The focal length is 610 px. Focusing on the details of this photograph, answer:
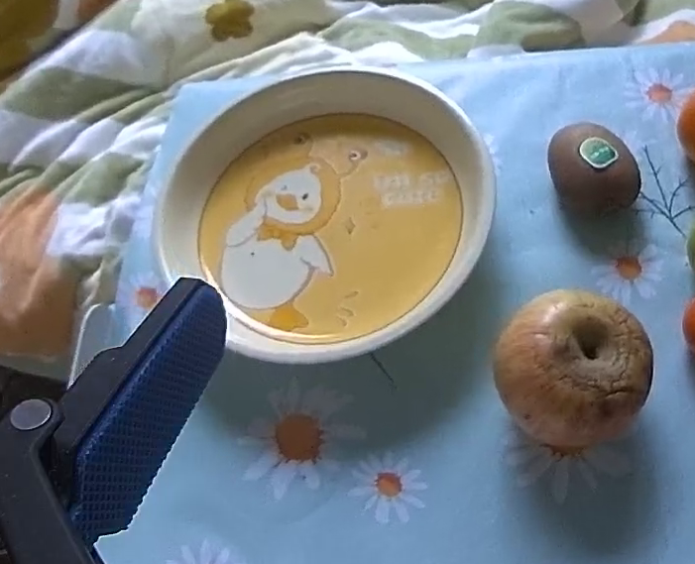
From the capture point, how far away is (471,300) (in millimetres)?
329

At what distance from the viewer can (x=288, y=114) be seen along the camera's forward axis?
0.40 m

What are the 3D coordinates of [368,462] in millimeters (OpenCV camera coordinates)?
(7, 92, 301)

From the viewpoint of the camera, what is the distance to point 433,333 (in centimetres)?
32.5

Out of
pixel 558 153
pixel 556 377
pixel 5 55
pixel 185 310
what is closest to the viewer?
pixel 185 310

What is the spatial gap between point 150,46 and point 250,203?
1.592 feet

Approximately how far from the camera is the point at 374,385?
0.32m

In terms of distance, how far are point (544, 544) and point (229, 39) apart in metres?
0.69

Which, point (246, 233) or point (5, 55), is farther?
point (5, 55)

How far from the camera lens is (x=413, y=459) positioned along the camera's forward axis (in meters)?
0.30

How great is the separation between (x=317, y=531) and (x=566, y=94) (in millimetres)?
316

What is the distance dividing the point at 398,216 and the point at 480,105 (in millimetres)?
106

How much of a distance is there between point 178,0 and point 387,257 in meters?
0.60

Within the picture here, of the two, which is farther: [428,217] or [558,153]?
[428,217]

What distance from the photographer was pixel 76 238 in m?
0.65

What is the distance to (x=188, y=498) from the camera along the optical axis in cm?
30.9

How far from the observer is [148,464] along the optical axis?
0.309ft

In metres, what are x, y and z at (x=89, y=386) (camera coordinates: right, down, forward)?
(-0.040, 0.018, 0.089)

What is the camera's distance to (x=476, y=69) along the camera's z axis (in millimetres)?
409

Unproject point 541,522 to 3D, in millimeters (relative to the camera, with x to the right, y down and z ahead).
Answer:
(83, 119, 266)

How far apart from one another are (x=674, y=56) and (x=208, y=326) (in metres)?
0.41

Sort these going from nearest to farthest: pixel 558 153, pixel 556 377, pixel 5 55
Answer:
pixel 556 377 < pixel 558 153 < pixel 5 55
